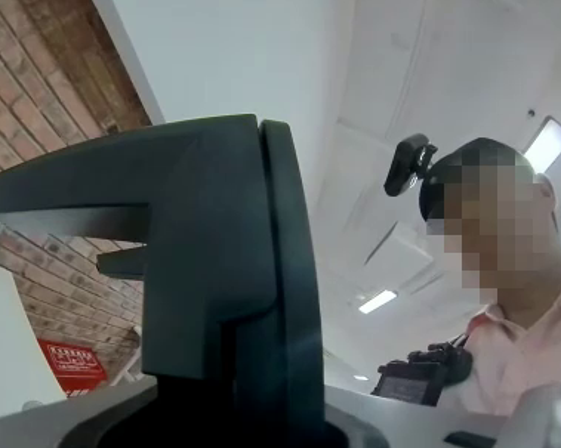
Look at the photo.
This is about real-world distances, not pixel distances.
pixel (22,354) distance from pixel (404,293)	3.607 m
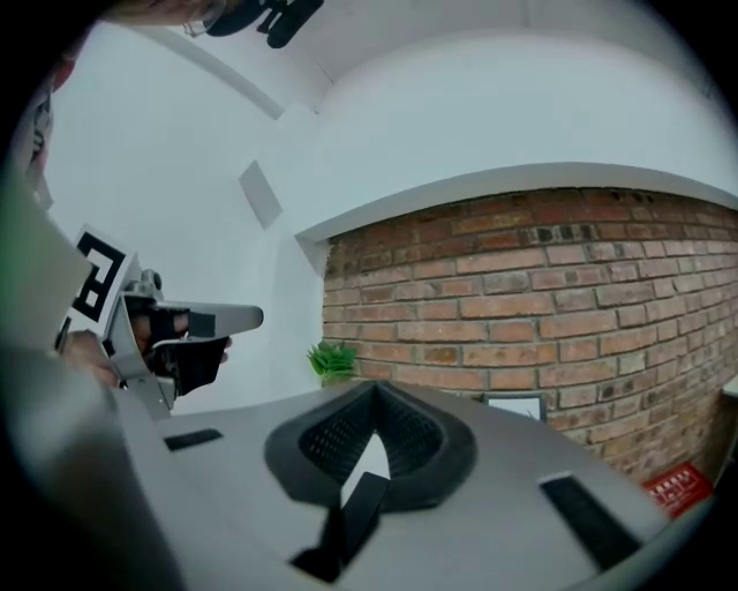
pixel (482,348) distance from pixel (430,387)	0.166 m
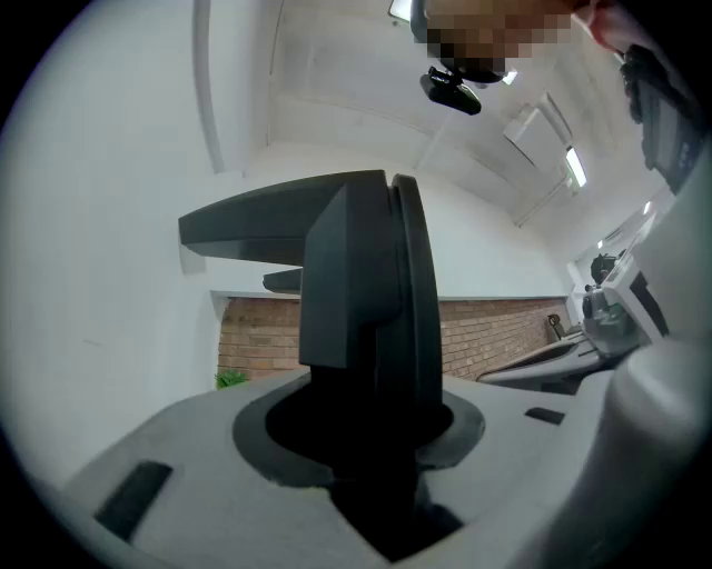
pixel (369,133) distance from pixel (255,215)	2.079 m
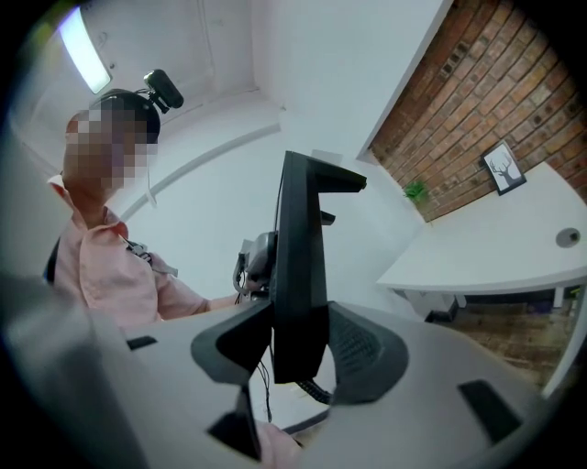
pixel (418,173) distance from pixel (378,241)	0.501 m
